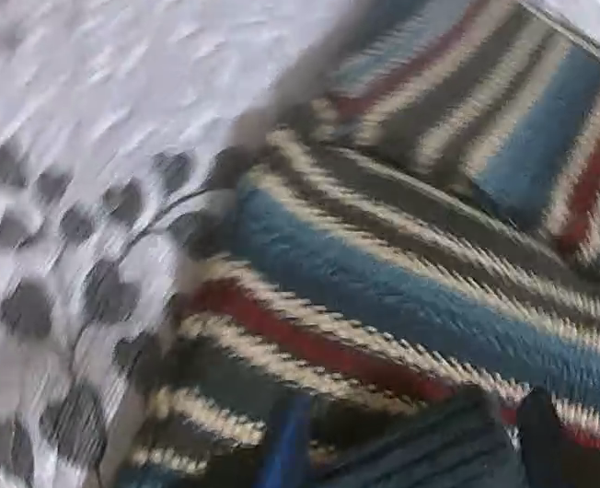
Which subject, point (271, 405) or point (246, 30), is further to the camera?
point (246, 30)

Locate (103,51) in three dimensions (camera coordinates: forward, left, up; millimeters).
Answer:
(248, 97, 90)

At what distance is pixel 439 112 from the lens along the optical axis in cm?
26.1

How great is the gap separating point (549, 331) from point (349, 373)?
97 millimetres

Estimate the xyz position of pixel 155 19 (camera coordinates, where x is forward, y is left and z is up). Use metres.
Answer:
(0.264, 0.076, 0.111)

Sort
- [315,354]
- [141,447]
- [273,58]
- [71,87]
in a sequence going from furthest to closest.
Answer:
[273,58] → [71,87] → [315,354] → [141,447]

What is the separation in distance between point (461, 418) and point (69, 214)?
168 mm

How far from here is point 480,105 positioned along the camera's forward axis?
0.27 m

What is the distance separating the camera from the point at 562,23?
0.36 metres

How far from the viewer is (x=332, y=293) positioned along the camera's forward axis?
0.708ft

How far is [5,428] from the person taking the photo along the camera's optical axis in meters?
0.17

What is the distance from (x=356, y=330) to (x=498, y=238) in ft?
0.28

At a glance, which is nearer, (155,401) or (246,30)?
(155,401)

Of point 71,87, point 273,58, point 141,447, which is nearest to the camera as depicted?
point 141,447

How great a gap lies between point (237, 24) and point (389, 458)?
0.715 feet

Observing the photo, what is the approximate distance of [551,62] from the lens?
30.3 cm

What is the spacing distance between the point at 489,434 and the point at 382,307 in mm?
64

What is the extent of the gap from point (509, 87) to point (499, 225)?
8.7 centimetres

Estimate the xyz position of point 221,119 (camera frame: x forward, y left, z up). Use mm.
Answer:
(248, 36, 55)

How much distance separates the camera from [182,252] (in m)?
0.22

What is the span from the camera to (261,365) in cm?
19.6

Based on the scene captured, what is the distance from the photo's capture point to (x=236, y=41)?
270mm
